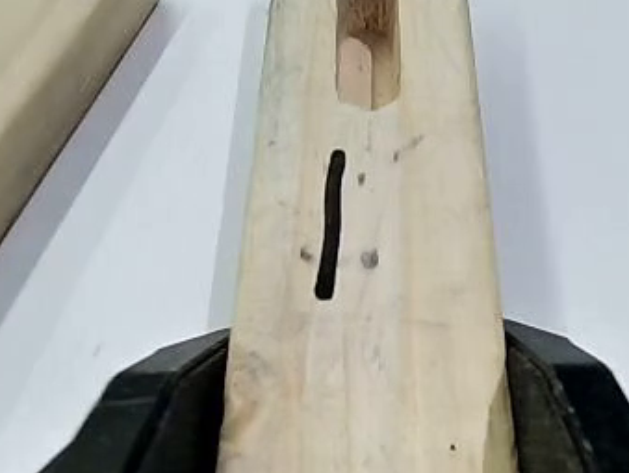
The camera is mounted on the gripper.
Operator: I need to know: is the surface at column 353, row 39 over 18 cm from the camera?
A: Yes B: No
Robot: B: No
Operator: Now find how far the surface at column 136, row 410 is from the surface at column 422, row 273.
A: 9.0 cm B: 4.6 cm
Robot: B: 4.6 cm
Operator: Verify: the surface at column 38, row 383 has smaller depth from the camera than the surface at column 199, row 63.
A: No B: Yes
Robot: B: Yes
